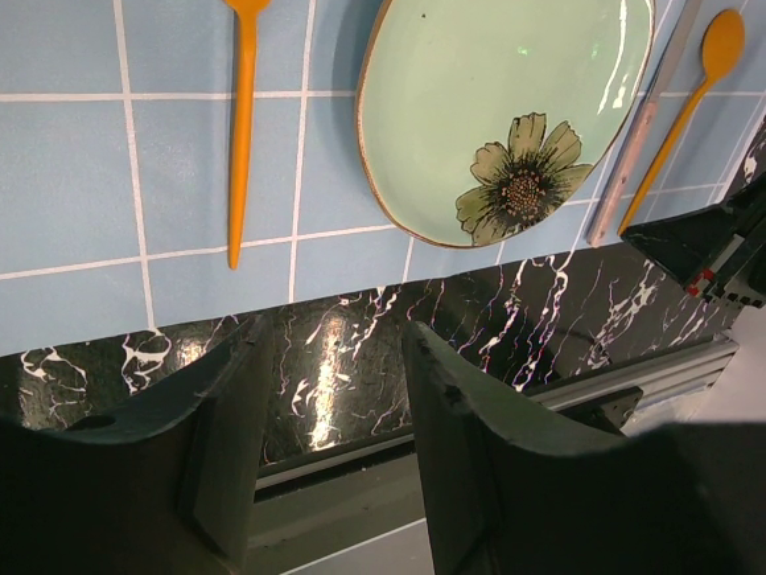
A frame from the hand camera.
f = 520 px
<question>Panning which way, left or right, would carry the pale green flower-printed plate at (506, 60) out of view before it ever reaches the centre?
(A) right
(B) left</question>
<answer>B</answer>
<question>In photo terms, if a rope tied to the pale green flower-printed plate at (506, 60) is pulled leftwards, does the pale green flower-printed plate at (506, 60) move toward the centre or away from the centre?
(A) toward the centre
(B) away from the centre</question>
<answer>A</answer>
